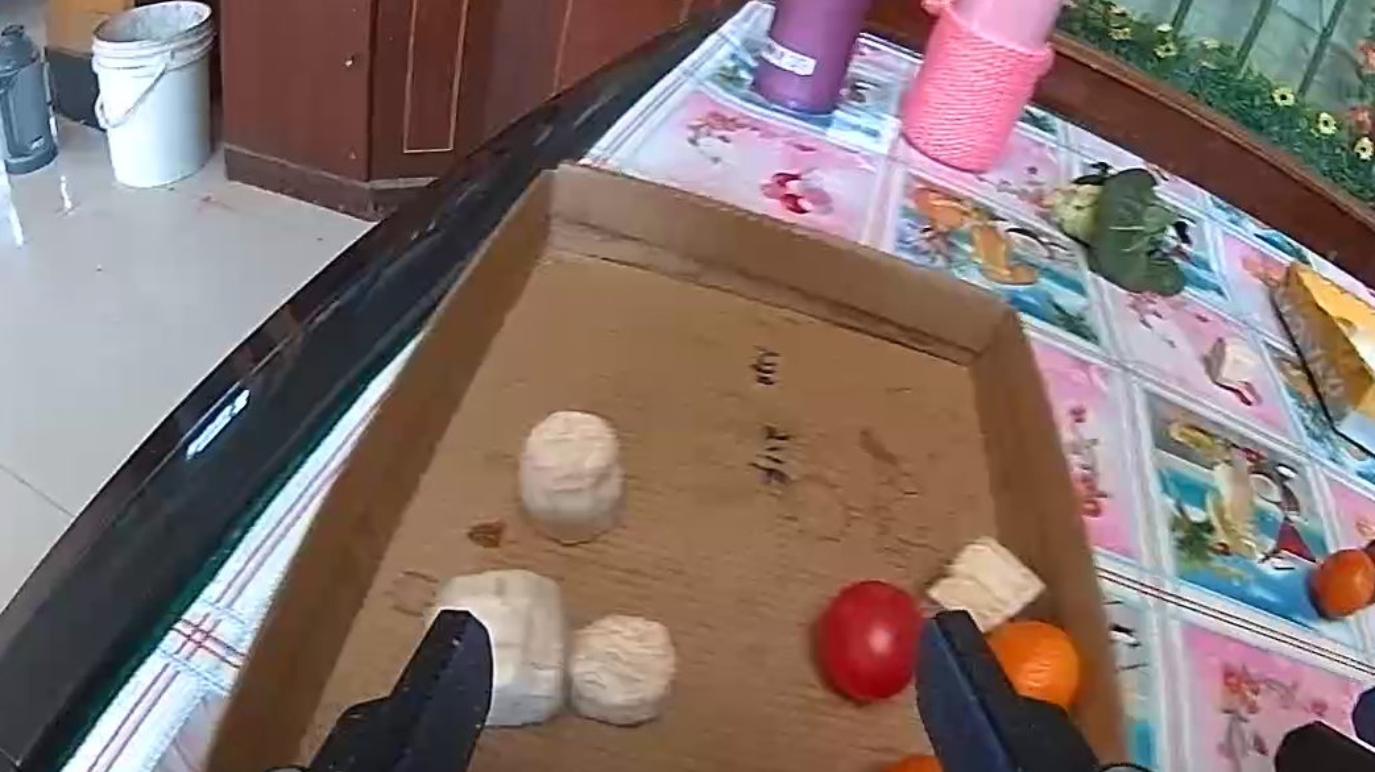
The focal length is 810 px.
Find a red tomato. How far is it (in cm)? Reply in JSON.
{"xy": [869, 640], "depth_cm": 20.0}
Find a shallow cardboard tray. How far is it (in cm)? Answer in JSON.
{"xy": [777, 262], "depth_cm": 33.2}
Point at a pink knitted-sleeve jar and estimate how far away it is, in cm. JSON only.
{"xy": [988, 65], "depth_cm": 47.2}
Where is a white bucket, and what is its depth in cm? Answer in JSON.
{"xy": [153, 91], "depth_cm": 135.0}
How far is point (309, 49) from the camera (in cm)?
134.3
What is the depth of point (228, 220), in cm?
147.7
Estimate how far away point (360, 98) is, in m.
1.391
